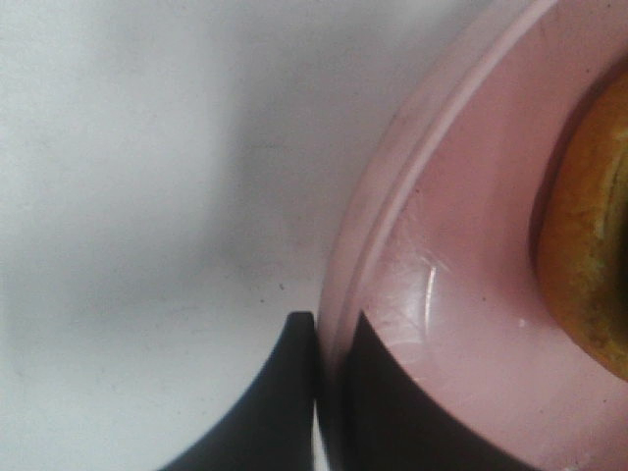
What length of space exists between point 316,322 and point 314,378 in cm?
1.6

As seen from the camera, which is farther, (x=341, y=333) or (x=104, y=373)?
(x=104, y=373)

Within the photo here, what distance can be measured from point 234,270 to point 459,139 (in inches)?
2.81

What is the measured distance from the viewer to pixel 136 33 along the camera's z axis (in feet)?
0.388

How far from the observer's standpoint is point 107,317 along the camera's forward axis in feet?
0.439

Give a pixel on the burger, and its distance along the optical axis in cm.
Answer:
[589, 246], 12.5 cm

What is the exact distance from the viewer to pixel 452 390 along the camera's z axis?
0.141m

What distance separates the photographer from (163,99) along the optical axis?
12.4 cm

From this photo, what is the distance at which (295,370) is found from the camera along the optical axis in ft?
0.285

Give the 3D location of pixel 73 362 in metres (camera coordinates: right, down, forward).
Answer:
(-0.065, 0.039, 0.133)

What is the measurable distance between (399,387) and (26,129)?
0.328 feet

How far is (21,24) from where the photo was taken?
11.0 cm

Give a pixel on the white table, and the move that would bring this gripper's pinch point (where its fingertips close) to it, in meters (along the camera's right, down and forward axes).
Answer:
[148, 177], offset (-0.043, -0.042, 0.007)

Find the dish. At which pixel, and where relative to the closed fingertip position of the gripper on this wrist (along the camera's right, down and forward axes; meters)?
[446,246], offset (0.035, -0.024, 0.009)

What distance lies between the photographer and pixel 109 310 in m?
0.134

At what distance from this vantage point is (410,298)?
0.128 meters

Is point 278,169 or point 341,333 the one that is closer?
point 341,333

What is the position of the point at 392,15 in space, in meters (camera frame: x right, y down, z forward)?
(0.022, -0.058, 0.140)

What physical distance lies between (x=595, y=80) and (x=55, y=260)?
0.480 ft

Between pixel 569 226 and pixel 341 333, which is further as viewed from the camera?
pixel 569 226
